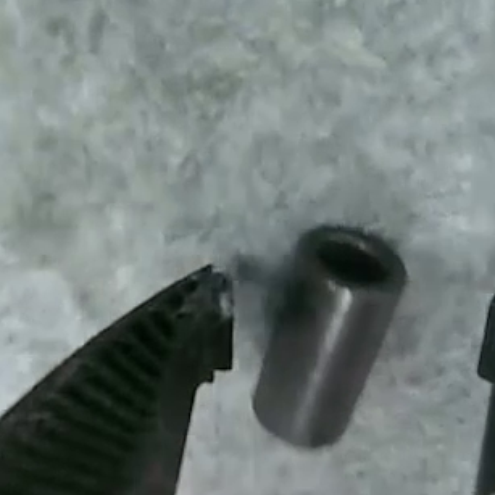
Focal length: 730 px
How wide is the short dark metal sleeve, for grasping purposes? 1.8cm
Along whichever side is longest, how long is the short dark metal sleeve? 3.8cm
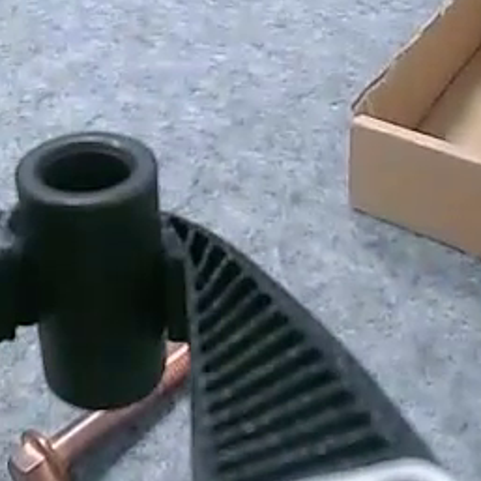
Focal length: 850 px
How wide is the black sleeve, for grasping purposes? 1.8cm
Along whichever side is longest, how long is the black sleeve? 4.2cm
